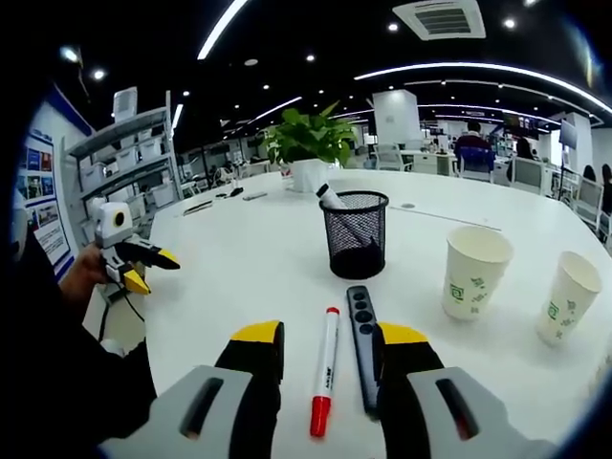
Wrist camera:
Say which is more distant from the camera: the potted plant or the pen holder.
The potted plant is more distant.

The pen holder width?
I'd put it at 73 millimeters.

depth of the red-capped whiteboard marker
Looks like 108 millimeters.

